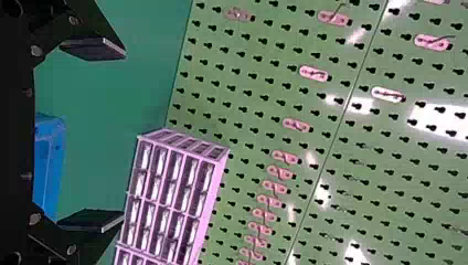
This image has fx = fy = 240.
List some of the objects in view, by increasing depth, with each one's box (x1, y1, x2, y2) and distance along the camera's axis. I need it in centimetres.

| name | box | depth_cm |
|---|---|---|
| blue plastic box | [33, 114, 65, 222] | 22.3 |
| pink pegboard hook | [414, 34, 455, 52] | 58.7 |
| pink drawer organizer | [115, 129, 228, 265] | 60.3 |
| pink pegboard hook | [318, 11, 350, 26] | 61.8 |
| pink pegboard hook | [371, 86, 406, 103] | 63.3 |
| pink pegboard hook | [299, 65, 329, 83] | 64.8 |
| pink pegboard hook | [224, 7, 252, 22] | 65.5 |
| green metal pegboard | [168, 0, 468, 265] | 66.7 |
| pink pegboard hook | [283, 118, 311, 132] | 68.0 |
| pink pegboard hook | [272, 150, 299, 165] | 70.1 |
| pink pegboard hook | [267, 165, 294, 181] | 71.2 |
| pink pegboard hook | [263, 180, 288, 194] | 72.2 |
| pink pegboard hook | [257, 194, 283, 208] | 73.3 |
| pink pegboard hook | [253, 209, 277, 222] | 74.6 |
| pink pegboard hook | [247, 222, 273, 235] | 75.9 |
| pink pegboard hook | [245, 235, 268, 248] | 76.8 |
| pink pegboard hook | [240, 247, 264, 261] | 77.9 |

